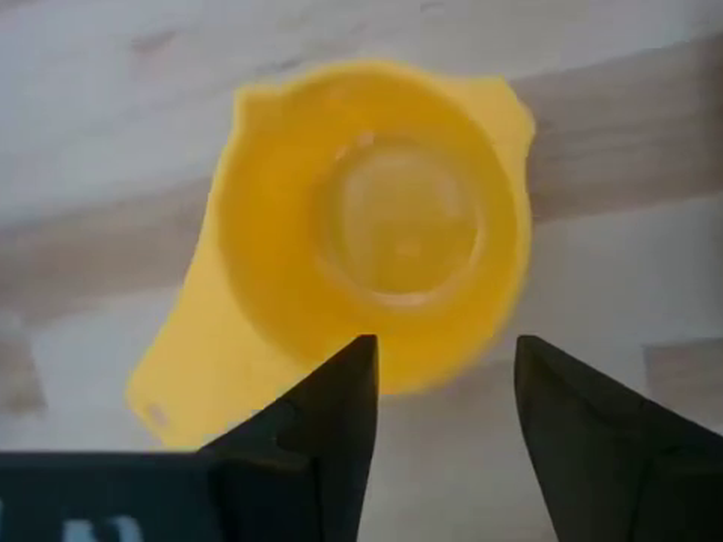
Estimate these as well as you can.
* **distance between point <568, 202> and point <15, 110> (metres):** 0.210
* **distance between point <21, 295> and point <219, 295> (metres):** 0.128
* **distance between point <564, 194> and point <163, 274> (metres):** 0.150
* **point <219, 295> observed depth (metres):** 0.139
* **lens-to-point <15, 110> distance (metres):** 0.201
